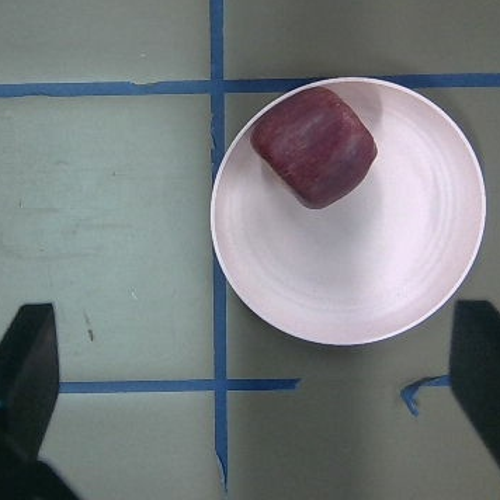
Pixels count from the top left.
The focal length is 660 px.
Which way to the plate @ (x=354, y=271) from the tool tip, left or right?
right

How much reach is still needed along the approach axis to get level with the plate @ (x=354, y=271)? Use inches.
12.9 inches from the fingertips.

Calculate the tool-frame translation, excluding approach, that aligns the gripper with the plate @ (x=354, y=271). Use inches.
You'd move 3.7 inches right and 4.5 inches down.

